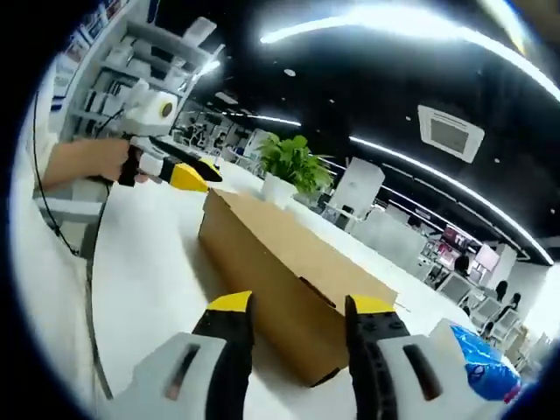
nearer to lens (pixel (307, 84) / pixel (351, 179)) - Pixel (307, 84).
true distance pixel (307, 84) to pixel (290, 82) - 39 centimeters.
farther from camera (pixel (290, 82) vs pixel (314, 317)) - Pixel (290, 82).
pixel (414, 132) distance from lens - 238 centimeters.
